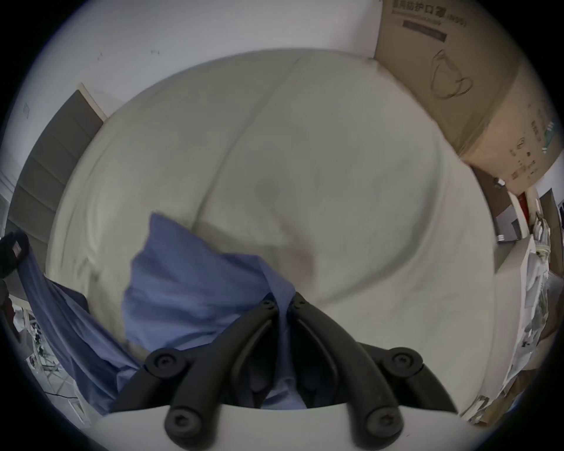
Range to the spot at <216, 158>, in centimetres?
roughly 18.6 centimetres
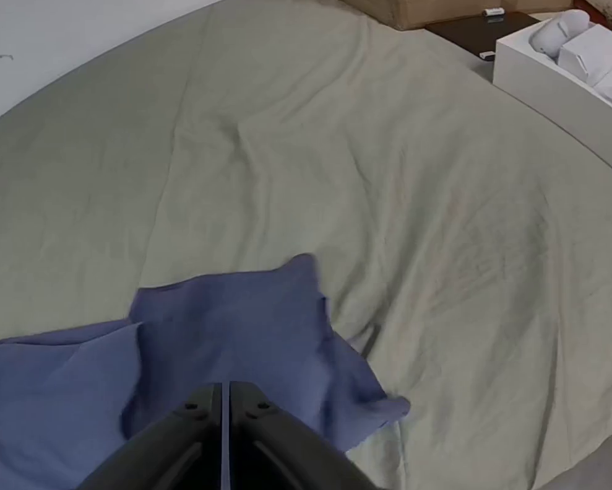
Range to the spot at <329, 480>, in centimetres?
roughly 6.2 centimetres
